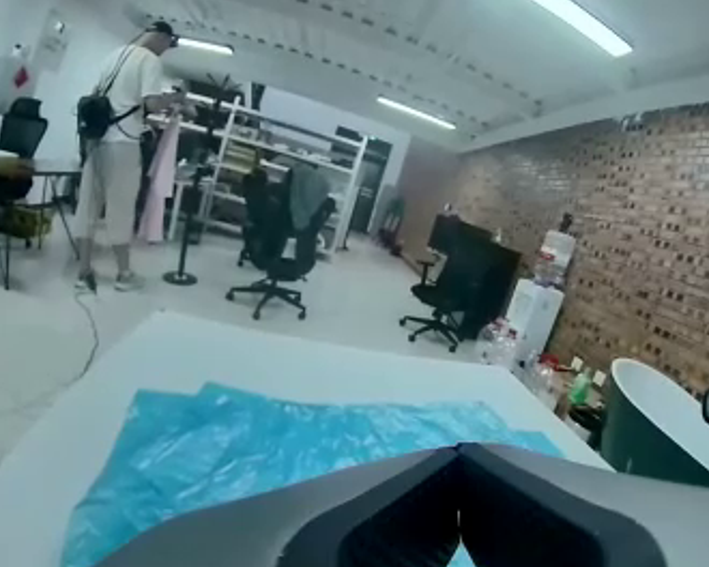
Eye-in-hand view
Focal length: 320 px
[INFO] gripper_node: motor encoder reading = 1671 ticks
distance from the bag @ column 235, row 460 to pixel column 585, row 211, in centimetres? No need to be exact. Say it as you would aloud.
two hundred seventy-two centimetres
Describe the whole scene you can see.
A crinkled blue plastic sheet or bag lies on a white table in front of your gripper. Beyond it is a bright room with black office chairs, white shelving and a brick wall with a water dispenser beside it. A person in a cap and light clothing stands at the left, holding up something pink.
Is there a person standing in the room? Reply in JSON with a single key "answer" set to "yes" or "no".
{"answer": "yes"}
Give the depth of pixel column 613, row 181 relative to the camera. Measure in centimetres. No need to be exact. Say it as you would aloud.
one hundred eighty-four centimetres
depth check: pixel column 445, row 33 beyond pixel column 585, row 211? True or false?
true
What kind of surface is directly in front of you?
A white tabletop
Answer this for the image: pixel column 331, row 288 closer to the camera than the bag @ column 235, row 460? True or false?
false
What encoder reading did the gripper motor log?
1671 ticks
